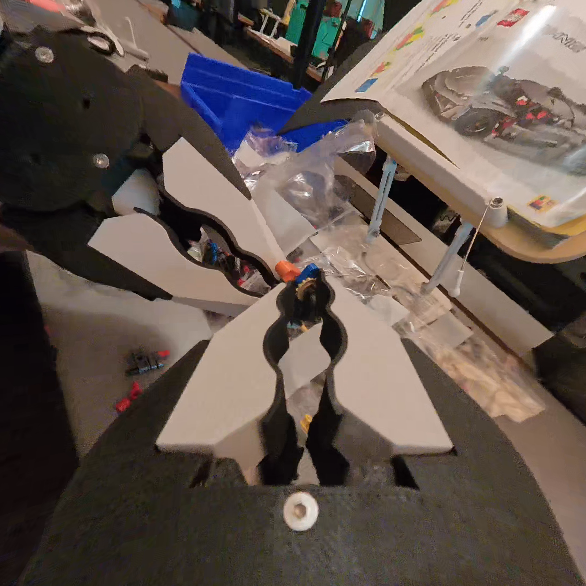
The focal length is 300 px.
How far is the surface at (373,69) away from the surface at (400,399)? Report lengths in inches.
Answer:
My estimate is 21.7 inches.
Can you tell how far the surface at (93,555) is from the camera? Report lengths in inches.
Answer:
1.7 inches, roughly.
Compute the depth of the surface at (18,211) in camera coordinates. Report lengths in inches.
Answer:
Somewhere near 5.0 inches.
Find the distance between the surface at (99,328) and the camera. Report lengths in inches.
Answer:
I'd estimate 9.9 inches.
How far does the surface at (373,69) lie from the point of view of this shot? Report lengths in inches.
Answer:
18.4 inches or so.
